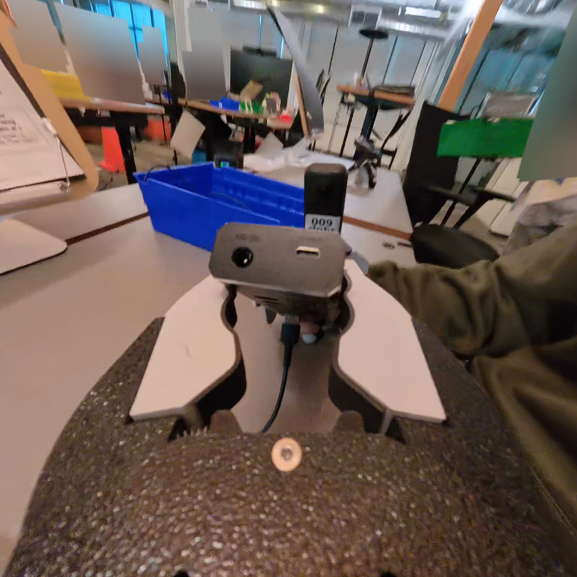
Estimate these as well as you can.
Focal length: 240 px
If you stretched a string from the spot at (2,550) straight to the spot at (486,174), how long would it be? approximately 234.5 inches
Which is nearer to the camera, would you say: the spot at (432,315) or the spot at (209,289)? the spot at (209,289)
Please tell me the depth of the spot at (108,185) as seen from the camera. approximately 97.4 inches
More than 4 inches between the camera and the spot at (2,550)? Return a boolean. true
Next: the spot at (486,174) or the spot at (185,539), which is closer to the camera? the spot at (185,539)
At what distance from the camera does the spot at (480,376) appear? approximately 11.4 inches
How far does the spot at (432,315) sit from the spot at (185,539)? approximately 13.3 inches
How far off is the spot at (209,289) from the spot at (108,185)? approximately 124.2 inches
